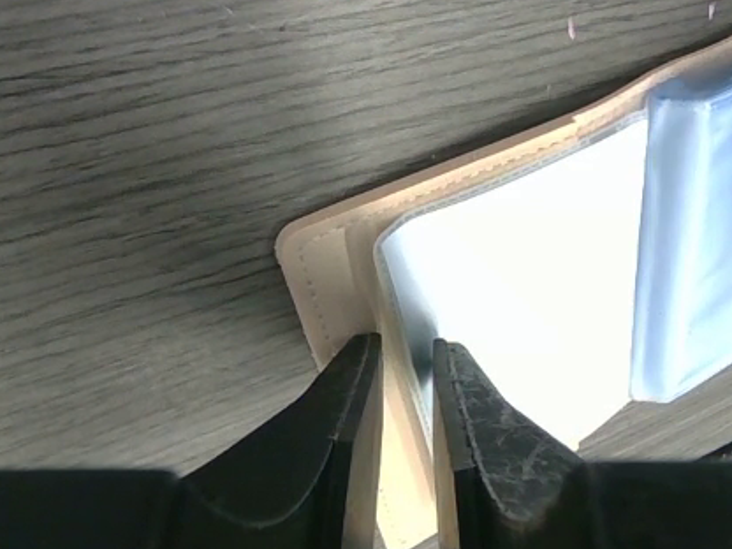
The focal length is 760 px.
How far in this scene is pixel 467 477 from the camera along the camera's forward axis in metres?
0.078

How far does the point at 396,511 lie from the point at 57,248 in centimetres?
11.1

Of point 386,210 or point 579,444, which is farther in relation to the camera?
point 579,444

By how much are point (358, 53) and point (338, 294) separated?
0.147ft

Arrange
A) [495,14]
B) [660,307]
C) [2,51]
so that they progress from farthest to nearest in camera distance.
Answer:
[660,307] > [495,14] > [2,51]

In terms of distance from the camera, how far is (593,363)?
0.186 metres

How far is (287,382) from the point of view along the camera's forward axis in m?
0.150

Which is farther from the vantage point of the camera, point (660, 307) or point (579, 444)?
point (579, 444)

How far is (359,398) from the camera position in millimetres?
109

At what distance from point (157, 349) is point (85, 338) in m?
0.012

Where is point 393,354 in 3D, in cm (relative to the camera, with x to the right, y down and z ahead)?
(0.6, 1.6, 15.7)

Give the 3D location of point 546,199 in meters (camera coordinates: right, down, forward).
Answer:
(0.035, -0.015, 0.146)

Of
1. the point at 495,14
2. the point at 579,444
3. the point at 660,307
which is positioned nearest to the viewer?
the point at 495,14

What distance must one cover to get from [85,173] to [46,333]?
28mm

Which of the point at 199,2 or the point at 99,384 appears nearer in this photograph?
the point at 199,2

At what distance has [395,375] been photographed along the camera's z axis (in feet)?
0.529

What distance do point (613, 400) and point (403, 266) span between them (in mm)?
94

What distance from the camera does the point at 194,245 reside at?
0.123 metres

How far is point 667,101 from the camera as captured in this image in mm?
144

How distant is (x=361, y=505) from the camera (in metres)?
0.111

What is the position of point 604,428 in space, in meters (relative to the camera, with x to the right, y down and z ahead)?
(0.071, 0.046, 0.222)

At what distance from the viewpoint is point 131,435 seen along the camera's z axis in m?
0.141

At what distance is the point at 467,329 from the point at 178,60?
0.080 m
